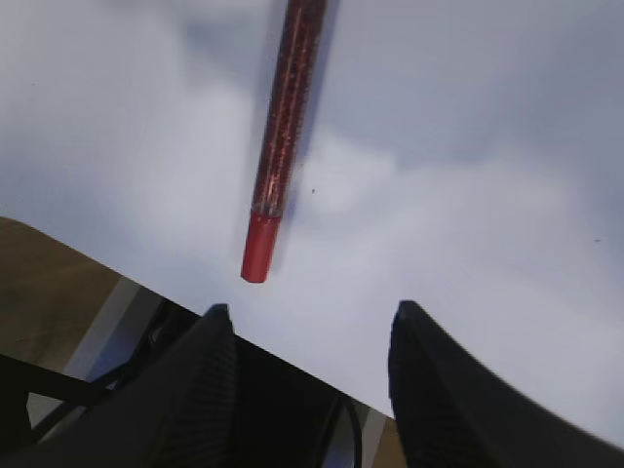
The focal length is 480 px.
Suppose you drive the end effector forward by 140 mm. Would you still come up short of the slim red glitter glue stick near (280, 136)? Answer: No
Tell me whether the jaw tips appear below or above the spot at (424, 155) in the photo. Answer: Below
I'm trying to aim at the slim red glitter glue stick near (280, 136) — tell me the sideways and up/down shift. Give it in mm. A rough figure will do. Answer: Left 10 mm, then up 24 mm
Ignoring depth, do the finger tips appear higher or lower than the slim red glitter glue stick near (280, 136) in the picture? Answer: Lower
